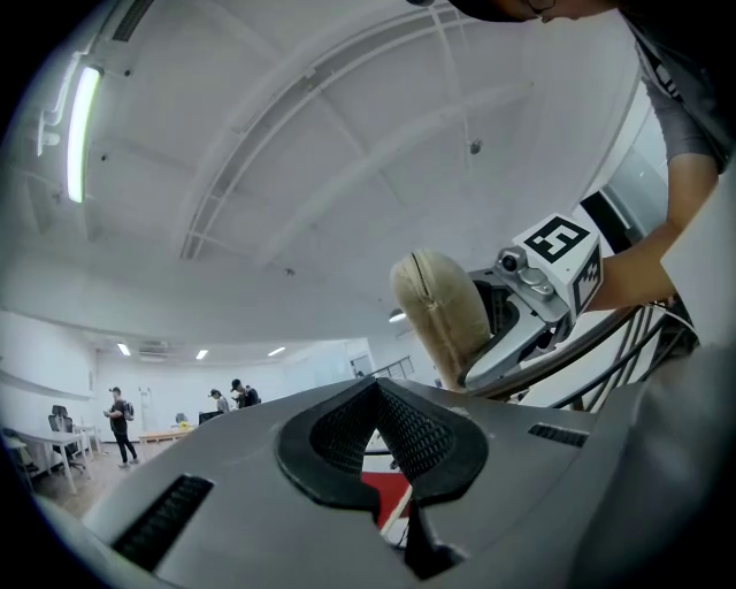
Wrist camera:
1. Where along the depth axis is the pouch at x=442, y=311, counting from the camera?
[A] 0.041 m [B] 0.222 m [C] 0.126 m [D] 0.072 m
C
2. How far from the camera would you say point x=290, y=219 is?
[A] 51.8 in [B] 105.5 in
B
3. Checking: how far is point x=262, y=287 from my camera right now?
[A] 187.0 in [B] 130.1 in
B
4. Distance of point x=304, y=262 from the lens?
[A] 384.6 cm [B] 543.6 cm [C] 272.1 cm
A
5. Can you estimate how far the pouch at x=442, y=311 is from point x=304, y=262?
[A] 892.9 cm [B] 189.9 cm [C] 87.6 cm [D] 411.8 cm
D
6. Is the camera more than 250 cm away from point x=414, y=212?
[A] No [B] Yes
B
